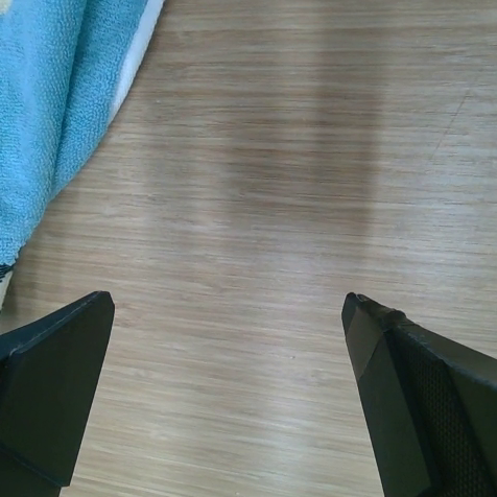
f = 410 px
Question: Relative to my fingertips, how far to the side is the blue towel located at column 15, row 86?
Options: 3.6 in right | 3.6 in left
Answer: 3.6 in left

